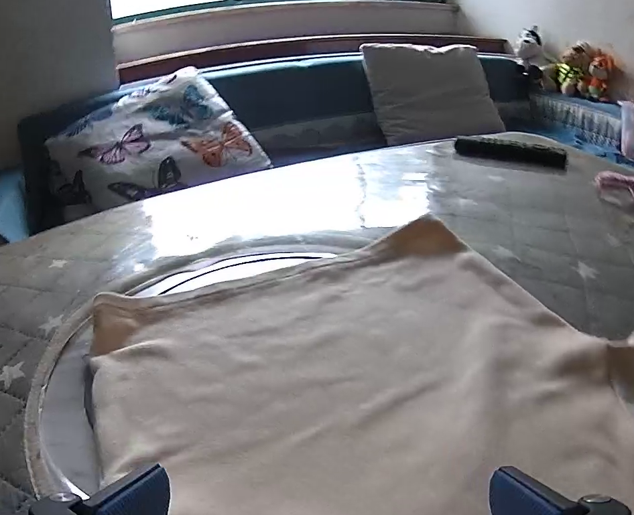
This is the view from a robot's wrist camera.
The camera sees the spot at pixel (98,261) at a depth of 43.8 cm.
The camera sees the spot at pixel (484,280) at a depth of 34.3 cm.
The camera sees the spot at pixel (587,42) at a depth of 205.6 cm.
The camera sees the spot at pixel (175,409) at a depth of 25.4 cm.
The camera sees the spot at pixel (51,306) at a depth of 36.8 cm.
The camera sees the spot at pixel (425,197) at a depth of 51.5 cm.
